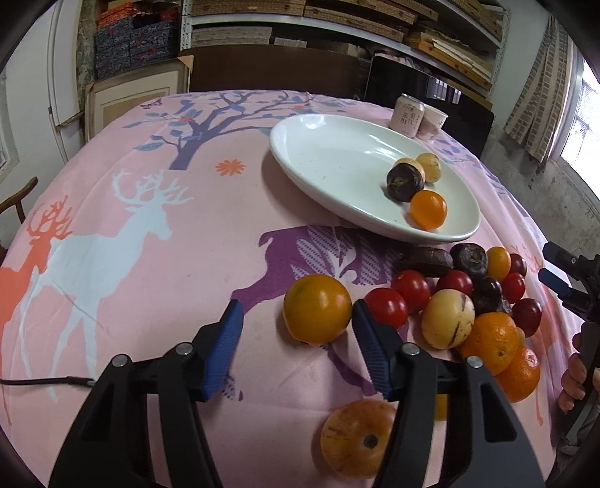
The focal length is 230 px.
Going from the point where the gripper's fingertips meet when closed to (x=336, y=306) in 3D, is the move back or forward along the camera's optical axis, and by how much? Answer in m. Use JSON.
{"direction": "back", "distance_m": 0.022}

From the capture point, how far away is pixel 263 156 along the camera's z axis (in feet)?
0.829

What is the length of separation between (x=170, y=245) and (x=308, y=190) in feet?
0.372

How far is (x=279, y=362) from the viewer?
0.117 metres

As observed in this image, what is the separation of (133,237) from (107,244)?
0.025 meters

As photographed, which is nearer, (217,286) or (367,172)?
(217,286)

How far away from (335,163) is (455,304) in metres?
0.198

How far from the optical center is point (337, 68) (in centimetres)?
88.2

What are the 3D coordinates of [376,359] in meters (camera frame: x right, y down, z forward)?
(0.031, 0.044, 0.079)

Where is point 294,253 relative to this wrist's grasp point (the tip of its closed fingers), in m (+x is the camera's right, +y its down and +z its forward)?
(-0.001, -0.031, 0.039)

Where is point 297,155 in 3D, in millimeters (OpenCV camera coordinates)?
(1, -103, 245)

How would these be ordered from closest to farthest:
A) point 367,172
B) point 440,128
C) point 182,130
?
point 367,172, point 182,130, point 440,128

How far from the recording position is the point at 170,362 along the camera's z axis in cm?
6.5

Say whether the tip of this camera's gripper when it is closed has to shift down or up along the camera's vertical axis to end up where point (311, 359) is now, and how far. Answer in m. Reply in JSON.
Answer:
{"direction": "down", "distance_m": 0.029}

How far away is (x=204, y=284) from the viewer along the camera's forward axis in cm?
14.1

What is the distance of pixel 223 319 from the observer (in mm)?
96

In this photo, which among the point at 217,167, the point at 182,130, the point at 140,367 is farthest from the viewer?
the point at 182,130

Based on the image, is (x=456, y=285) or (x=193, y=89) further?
(x=193, y=89)

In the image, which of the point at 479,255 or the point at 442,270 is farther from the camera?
the point at 479,255

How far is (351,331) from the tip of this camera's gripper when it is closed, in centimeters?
3.9

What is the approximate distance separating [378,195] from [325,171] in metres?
0.062

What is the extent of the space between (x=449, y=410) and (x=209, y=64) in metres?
1.265

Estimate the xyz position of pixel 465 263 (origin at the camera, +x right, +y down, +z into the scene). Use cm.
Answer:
(15.1, 1.4, 16.5)

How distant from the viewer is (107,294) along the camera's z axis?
0.117 meters

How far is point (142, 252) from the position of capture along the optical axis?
5.73 inches

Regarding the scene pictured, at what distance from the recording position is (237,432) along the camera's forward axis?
8.6 centimetres

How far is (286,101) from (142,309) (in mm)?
484
